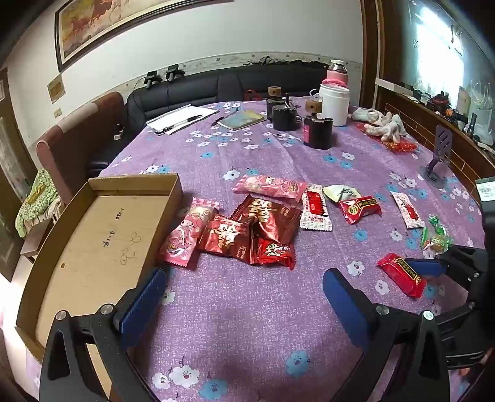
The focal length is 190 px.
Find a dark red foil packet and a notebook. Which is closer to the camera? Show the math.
Dark red foil packet: at (277, 224), depth ~ 20.0 cm
Notebook: at (241, 119), depth ~ 46.3 cm
Depths: 20.0 < 46.3
Closer: dark red foil packet
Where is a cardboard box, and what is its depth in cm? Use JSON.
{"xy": [110, 232], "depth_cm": 22.1}
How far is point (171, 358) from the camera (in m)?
0.122
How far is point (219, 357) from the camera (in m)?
0.125
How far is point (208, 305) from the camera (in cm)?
16.1
